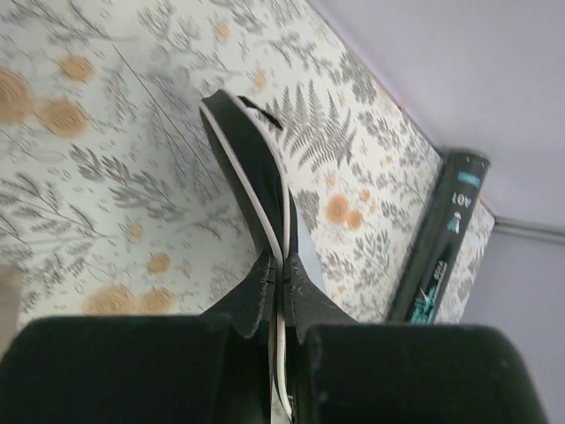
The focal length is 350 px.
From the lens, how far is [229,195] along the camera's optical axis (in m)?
0.356

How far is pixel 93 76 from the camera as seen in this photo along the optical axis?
265 mm

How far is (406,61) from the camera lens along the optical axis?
0.425 m

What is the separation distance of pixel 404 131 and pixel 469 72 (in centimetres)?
13.2

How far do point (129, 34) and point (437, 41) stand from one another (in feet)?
1.029

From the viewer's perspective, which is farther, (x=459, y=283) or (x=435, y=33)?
(x=459, y=283)

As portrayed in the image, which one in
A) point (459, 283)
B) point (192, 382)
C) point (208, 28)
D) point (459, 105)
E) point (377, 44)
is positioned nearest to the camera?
point (192, 382)

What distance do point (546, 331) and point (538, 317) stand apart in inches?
1.17

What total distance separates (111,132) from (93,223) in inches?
3.00

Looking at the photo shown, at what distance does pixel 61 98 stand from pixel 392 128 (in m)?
0.411

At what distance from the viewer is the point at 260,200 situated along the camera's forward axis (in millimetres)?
137

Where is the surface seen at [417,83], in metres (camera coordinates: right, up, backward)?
(0.179, 0.177, -0.459)

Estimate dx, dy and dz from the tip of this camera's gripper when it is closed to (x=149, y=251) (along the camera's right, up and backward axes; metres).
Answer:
(-0.121, -0.014, -0.165)

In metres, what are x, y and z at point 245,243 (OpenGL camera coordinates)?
(-0.041, -0.031, -0.378)

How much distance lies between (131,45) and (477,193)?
1.755 feet

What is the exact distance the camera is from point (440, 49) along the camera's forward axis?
0.383 meters

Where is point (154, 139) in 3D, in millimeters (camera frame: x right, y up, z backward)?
(-114, 67, -300)

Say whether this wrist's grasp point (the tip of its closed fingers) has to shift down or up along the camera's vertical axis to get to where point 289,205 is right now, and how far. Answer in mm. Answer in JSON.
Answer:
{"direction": "up", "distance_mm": 23}

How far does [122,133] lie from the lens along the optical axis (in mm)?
284

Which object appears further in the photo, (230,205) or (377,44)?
(377,44)

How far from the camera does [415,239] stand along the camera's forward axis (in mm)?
588

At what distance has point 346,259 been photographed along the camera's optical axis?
486mm

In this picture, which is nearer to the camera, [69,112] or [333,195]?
[69,112]

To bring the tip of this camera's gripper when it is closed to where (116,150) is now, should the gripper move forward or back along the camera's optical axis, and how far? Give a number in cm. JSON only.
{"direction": "forward", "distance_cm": 13.4}

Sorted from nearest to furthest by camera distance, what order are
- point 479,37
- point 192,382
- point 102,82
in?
point 192,382
point 102,82
point 479,37

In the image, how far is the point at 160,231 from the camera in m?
0.317

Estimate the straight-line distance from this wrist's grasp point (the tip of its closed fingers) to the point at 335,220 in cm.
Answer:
31.7
